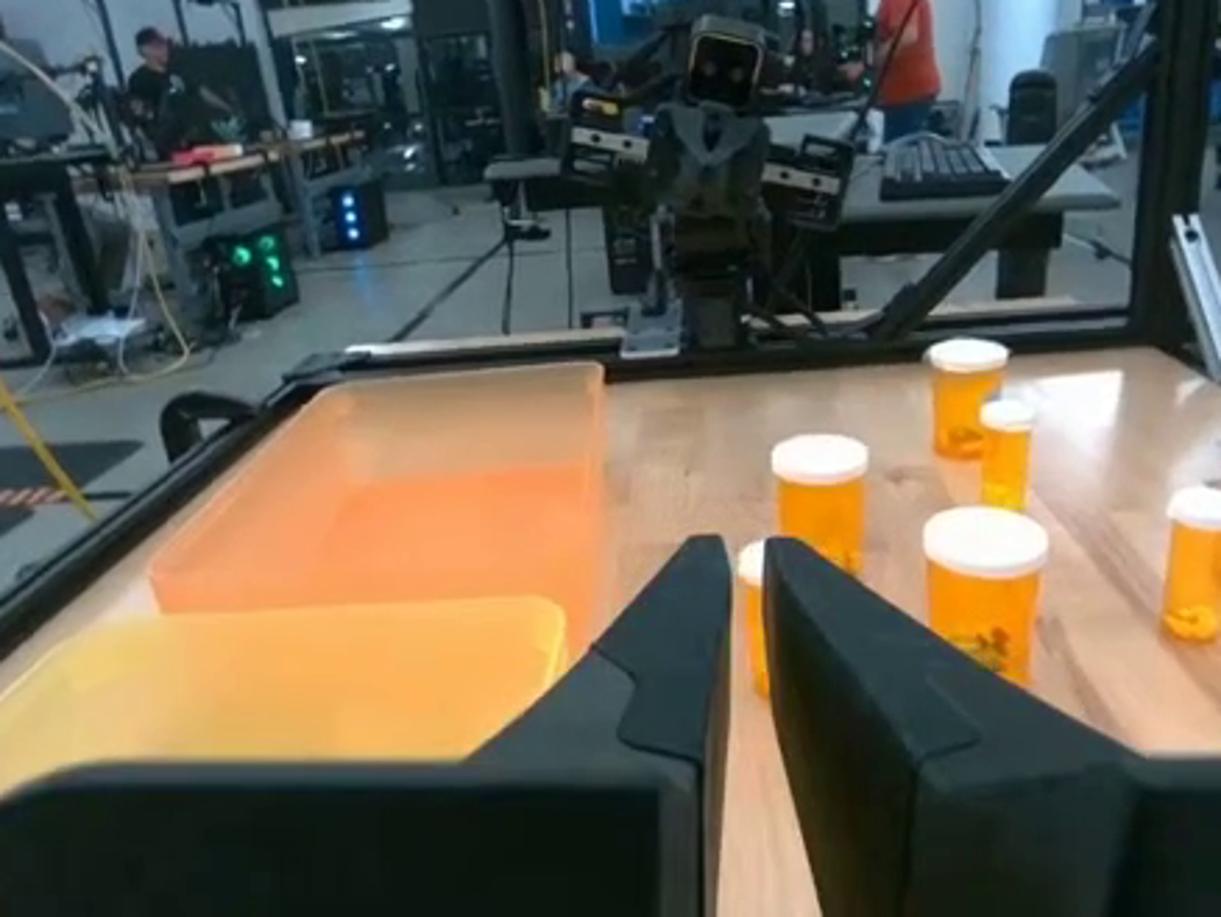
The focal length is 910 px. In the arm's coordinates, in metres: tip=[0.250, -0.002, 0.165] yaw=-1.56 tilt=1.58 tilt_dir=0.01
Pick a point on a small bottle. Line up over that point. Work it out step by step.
Small bottle: at (1205, 511)
Going straight down, the gripper lands: below the image
Offset right in the image ≈ 0.195 m
Offset up in the image ≈ 0.227 m
Image right, in the arm's axes = (cos(yaw), sin(yaw)) = (cos(-1.56), sin(-1.56)) = (0.011, -1.000)
Image up, in the arm's axes = (-sin(yaw), cos(yaw)) = (1.000, 0.011)
Move = offset right * image right + offset up * image up = 0.195 * (0.011, -1.000) + 0.227 * (1.000, 0.011) = (0.229, -0.193) m
New position = tip + move = (0.250, -0.002) + (0.229, -0.193) = (0.479, -0.195) m
Distance to move = sqrt(0.229^2 + (-0.193)^2) = 0.299 m
Already lined up (within 0.02 m)? 0.299 >= 0.02, so no
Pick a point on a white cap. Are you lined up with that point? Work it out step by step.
White cap: at (982, 542)
Going straight down, the gripper lands: below the image
Offset right in the image ≈ 0.100 m
Offset up in the image ≈ 0.208 m
Image right, in the arm's axes = (cos(yaw), sin(yaw)) = (cos(-1.56), sin(-1.56)) = (0.011, -1.000)
Image up, in the arm's axes = (-sin(yaw), cos(yaw)) = (1.000, 0.011)
Move = offset right * image right + offset up * image up = 0.100 * (0.011, -1.000) + 0.208 * (1.000, 0.011) = (0.209, -0.098) m
New position = tip + move = (0.250, -0.002) + (0.209, -0.098) = (0.459, -0.100) m
Distance to move = sqrt(0.209^2 + (-0.098)^2) = 0.231 m
Lined up (within 0.02 m)? 0.231 >= 0.02, so no
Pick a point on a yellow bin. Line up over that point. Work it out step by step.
Yellow bin: at (394, 681)
Going straight down, the gripper lands: below the image
Offset right in the image ≈ -0.124 m
Offset up in the image ≈ 0.189 m
Image right, in the arm's axes = (cos(yaw), sin(yaw)) = (cos(-1.56), sin(-1.56)) = (0.011, -1.000)
Image up, in the arm's axes = (-sin(yaw), cos(yaw)) = (1.000, 0.011)
Move = offset right * image right + offset up * image up = -0.124 * (0.011, -1.000) + 0.189 * (1.000, 0.011) = (0.188, 0.126) m
New position = tip + move = (0.250, -0.002) + (0.188, 0.126) = (0.438, 0.124) m
Distance to move = sqrt(0.188^2 + 0.126^2) = 0.226 m
Already lined up (within 0.02 m)? 0.226 >= 0.02, so no
